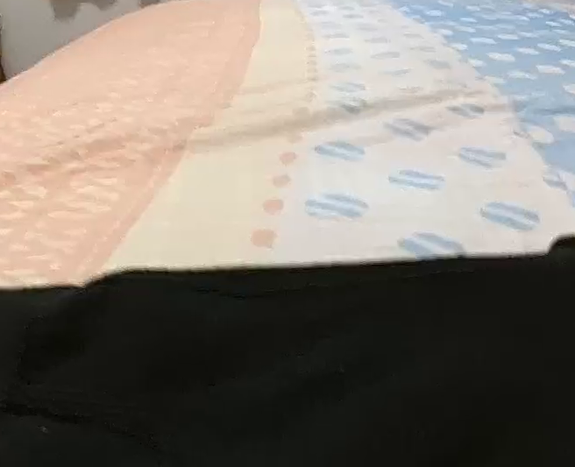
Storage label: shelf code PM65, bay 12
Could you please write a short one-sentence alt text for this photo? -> Black fabric lies in front of a patterned sheet in peach, pale yellow, white and blue.
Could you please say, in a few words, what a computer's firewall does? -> Filters network traffic.
Let me know the depth of point <543, 117>. Report lengths in centimeters. -> 37.1
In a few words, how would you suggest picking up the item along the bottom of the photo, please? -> Pinch a fold and lift gently.
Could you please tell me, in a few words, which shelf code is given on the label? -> Shelf code PM65
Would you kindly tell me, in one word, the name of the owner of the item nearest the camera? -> Unknown; I can't tell from the photo.
Does the camera see point <510, 44> at a greater distance than the bed @ <117, 152>? Yes or no? -> yes
